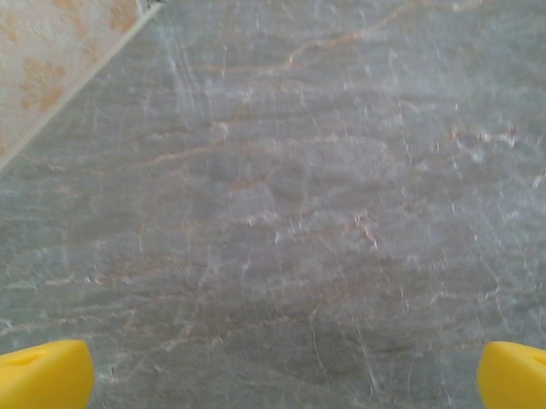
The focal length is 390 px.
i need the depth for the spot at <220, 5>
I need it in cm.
37 centimetres.
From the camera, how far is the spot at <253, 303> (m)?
0.18 metres.
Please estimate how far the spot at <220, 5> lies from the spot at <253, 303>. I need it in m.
0.30 metres.
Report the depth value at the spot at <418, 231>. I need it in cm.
19 centimetres.
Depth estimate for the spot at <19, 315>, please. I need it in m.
0.18 metres.
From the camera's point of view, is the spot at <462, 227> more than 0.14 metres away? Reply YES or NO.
YES.
